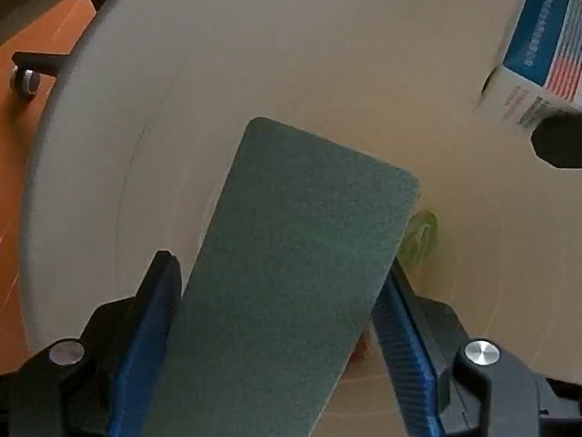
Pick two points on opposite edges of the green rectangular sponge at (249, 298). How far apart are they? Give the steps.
Actual size ≈ 3.7 cm
Edge pixels: (190, 275), (356, 341)
Apparent size = sqrt((356 - 190)^2 + (341 - 275)^2) = 179 px
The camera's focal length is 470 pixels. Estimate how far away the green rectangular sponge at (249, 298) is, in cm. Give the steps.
Depth = focal length * actual size / apparent size = 470 * 3.7 / 179 = 9.7 cm
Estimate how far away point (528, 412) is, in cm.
5.6
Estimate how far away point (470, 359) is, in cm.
6.9
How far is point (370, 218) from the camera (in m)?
0.09
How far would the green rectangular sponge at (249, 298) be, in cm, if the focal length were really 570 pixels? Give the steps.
Depth = focal length * actual size / apparent size = 570 * 3.7 / 179 = 11.8 cm
